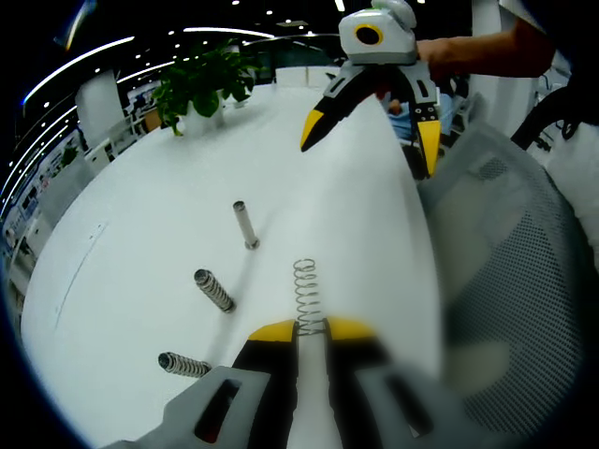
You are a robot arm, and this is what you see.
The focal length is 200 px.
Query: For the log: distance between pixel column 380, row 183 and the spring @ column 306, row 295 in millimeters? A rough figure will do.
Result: Close to 214 millimetres.
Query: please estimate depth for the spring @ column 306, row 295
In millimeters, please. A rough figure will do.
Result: Maybe 174 millimetres.
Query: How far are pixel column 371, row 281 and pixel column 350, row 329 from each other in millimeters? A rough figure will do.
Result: It comes to 107 millimetres.
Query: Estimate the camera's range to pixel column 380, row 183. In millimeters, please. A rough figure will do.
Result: Roughly 295 millimetres.
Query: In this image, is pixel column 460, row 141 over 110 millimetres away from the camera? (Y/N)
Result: Y
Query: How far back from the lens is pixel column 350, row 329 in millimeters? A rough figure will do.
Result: About 89 millimetres.
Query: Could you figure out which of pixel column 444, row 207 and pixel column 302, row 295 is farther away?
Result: The farther one is pixel column 444, row 207.
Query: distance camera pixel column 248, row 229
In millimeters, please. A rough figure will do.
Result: Roughly 201 millimetres.
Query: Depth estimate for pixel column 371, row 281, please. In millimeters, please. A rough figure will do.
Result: Around 187 millimetres.
